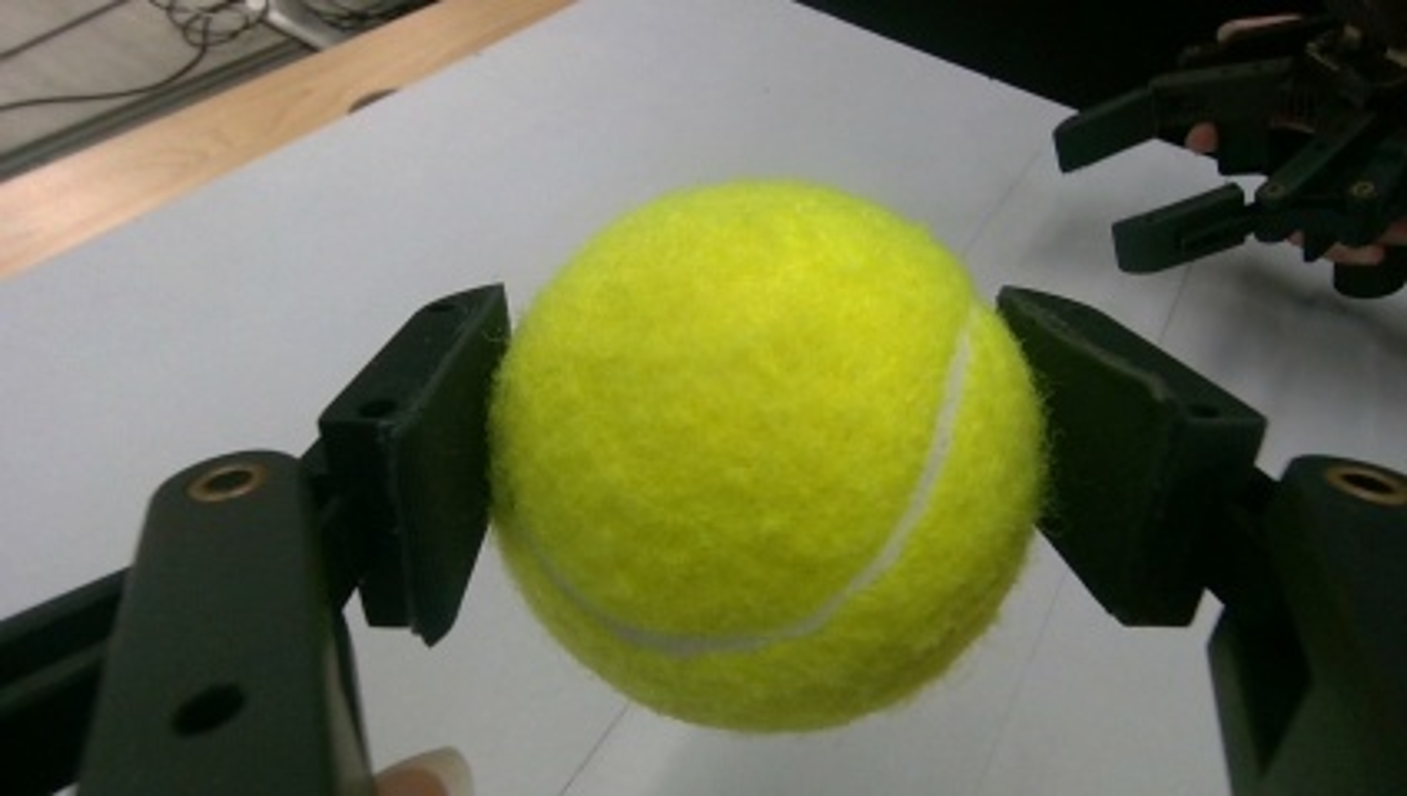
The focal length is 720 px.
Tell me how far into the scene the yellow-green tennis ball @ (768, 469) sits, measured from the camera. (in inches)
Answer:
roughly 3 in
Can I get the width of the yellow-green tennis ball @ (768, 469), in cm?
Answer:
roughly 7 cm
